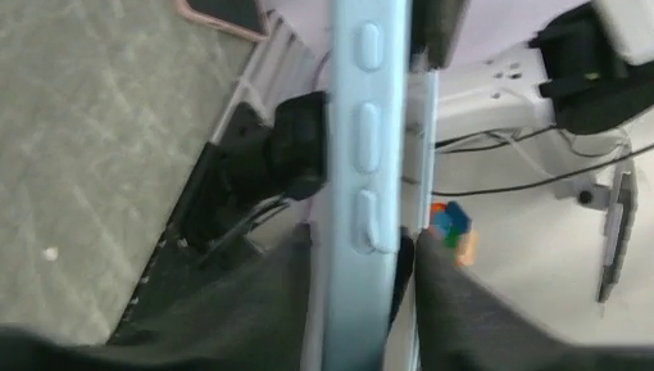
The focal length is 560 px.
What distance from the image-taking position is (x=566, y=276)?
1.404 m

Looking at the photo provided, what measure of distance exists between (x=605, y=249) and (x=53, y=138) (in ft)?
2.012

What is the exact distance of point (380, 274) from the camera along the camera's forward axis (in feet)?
0.307

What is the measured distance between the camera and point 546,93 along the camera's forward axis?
42.7 centimetres

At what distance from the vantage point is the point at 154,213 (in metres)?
0.517

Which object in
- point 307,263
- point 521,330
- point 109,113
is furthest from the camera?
point 109,113

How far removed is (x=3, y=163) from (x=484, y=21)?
0.574 m

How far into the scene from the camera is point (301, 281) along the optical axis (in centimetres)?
11.2

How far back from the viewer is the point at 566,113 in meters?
0.423

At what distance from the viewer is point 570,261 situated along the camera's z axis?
135.0 centimetres

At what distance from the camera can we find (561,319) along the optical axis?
158.1 cm

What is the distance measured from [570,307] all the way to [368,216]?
1.628 m

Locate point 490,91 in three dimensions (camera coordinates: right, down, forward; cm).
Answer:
(13.8, -7.9, 45.4)

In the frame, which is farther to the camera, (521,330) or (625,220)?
(625,220)

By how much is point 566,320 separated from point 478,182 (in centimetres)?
88.5

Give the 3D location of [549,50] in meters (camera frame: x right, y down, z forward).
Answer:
(0.182, -0.110, 0.433)

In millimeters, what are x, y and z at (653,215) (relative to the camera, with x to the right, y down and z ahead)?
(747, 68, 1193)

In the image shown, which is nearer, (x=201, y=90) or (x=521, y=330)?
(x=521, y=330)

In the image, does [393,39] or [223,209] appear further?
[223,209]

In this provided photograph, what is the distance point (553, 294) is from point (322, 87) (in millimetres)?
1005

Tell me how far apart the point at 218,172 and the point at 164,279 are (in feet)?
0.417

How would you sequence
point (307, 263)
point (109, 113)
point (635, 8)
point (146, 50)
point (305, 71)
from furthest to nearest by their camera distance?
point (305, 71), point (146, 50), point (109, 113), point (635, 8), point (307, 263)

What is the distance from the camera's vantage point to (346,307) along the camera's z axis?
96 mm
